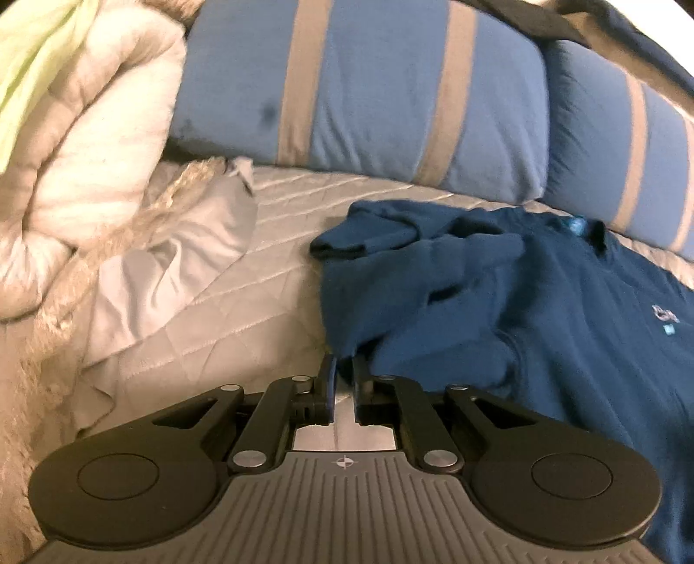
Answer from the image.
The spot at (162, 128) vs the spot at (97, 199), which is nearer the lens?
The spot at (97, 199)

does the rolled cream duvet at (87, 152) exceed 4 inches in distance from the camera
Write 1 for yes and 0 for no.
1

The spot at (95, 387) nearer to the lens than the spot at (152, 84)? Write 1 for yes and 0 for no.
1

Which has more distance from the camera: the spot at (306, 209) or the spot at (148, 368)?
The spot at (306, 209)

Work out how far the spot at (360, 255) is from the camera's viewpoint. No need to be exact. Don't use digits.
Ten inches

Distance from the spot at (306, 209) to the rolled cream duvet at (87, 152)? No need to be exact. Don't use digits.
Ten inches

How long would a straight line from the spot at (97, 199) to the spot at (162, 128) be? No need to be exact. Don't use digits.
Five inches

